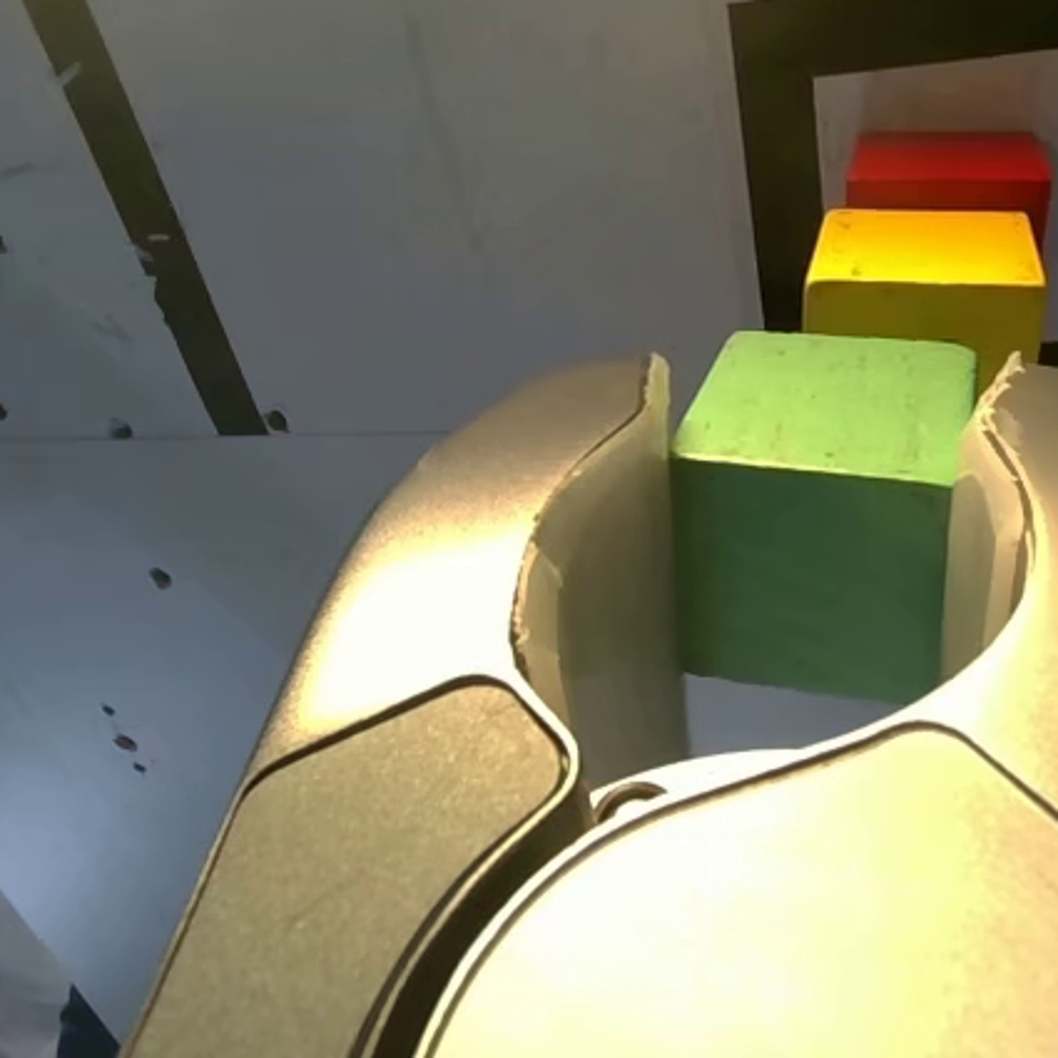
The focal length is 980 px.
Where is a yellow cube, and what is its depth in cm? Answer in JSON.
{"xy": [902, 275], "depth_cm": 15.5}
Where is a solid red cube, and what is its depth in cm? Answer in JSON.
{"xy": [912, 173], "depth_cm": 19.5}
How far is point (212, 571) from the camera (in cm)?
36.2
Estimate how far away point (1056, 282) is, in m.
0.237
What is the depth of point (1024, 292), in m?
0.148
